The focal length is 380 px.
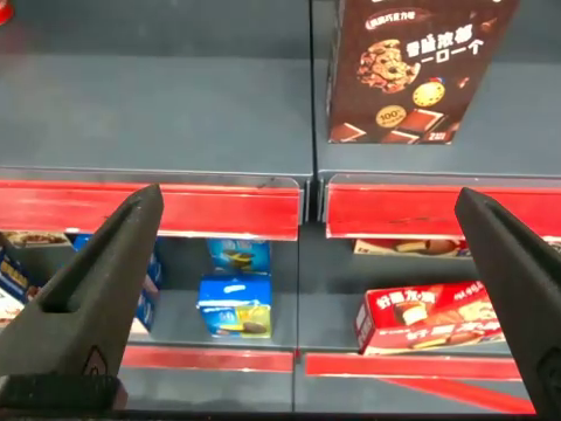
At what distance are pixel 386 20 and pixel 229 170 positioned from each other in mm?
128

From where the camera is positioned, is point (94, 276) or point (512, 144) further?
point (512, 144)

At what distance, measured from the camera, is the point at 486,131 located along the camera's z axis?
0.887ft

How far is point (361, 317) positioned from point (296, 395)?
1.348 ft

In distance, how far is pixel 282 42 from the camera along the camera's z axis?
1.116 ft

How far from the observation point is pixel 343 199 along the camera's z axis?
250mm

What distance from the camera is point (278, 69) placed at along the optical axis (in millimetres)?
318

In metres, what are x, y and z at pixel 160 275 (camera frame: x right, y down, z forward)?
(-0.196, 0.106, 0.625)

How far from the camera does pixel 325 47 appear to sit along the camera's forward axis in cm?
33.5

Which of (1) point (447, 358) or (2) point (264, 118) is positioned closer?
(2) point (264, 118)

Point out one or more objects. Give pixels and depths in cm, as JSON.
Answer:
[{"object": "brown cookie box", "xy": [421, 70], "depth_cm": 21.6}]

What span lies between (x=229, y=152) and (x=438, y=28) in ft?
0.479

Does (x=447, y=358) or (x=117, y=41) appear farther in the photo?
(x=447, y=358)

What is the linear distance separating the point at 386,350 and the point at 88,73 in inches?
19.58

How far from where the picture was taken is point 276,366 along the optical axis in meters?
0.589

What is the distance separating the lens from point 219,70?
0.318m

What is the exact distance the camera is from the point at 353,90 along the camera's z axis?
22.8 cm

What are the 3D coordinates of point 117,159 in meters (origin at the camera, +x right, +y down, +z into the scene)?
(-0.112, -0.035, 0.262)
